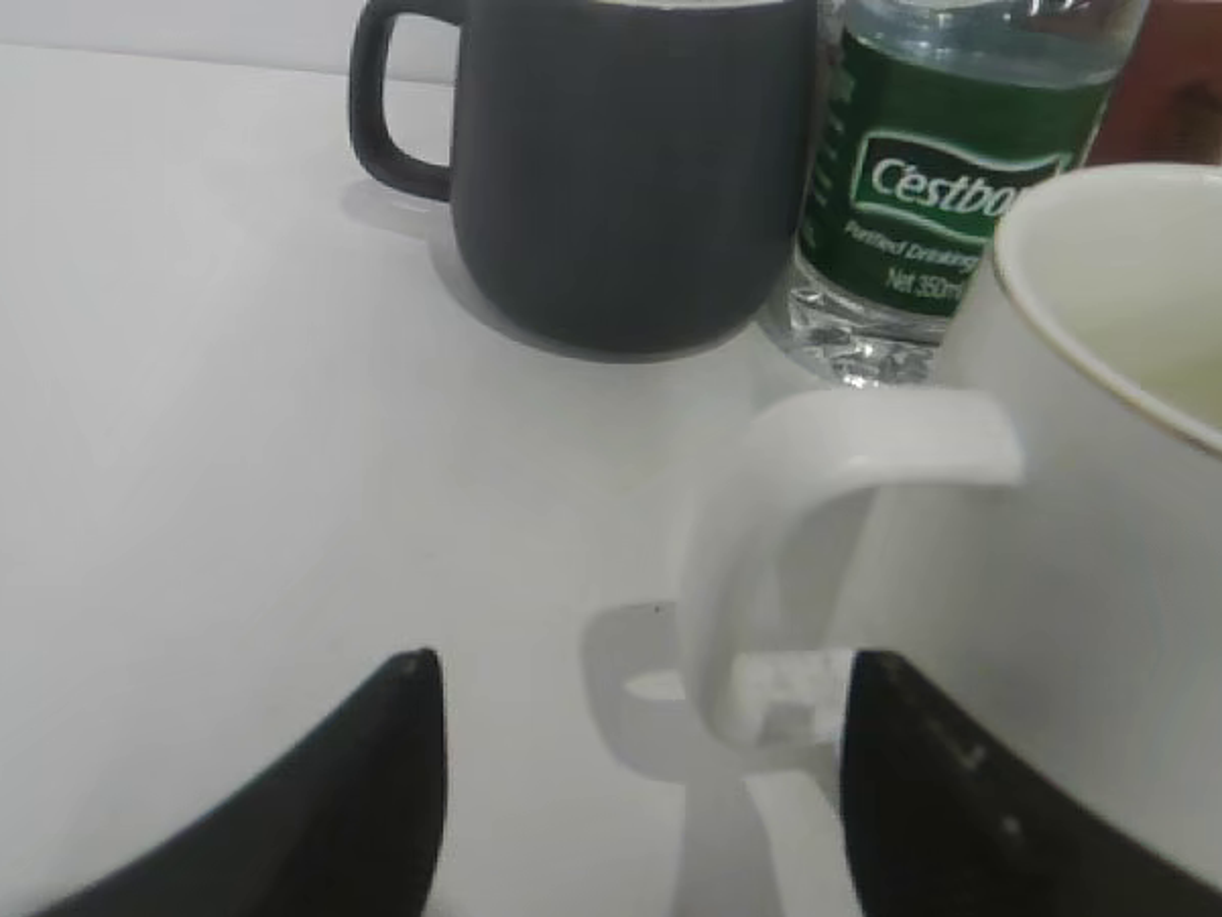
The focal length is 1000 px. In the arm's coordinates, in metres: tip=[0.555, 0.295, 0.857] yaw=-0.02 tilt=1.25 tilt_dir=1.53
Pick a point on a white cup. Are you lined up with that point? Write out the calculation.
White cup: at (1129, 509)
Spot straight below the gripper: (613, 873)
Gap right in the picture ~ 0.045 m
Gap up in the picture ~ 0.001 m
Picture right, in the arm's axes = (cos(yaw), sin(yaw)) = (cos(-0.02), sin(-0.02)) = (1.000, -0.020)
Picture up, in the arm's axes = (-sin(yaw), cos(yaw)) = (0.020, 1.000)
Move = gap right * picture right + gap up * picture up = 0.045 * (1.000, -0.020) + 0.001 * (0.020, 1.000) = (0.045, 0.000) m
New position = tip + move = (0.555, 0.295) + (0.045, 0.000) = (0.600, 0.295) m
Distance to move = sqrt(0.045**2 + 0.000**2) = 0.045 m
Lined up (within 0.02 m)? 0.045 >= 0.02, so no
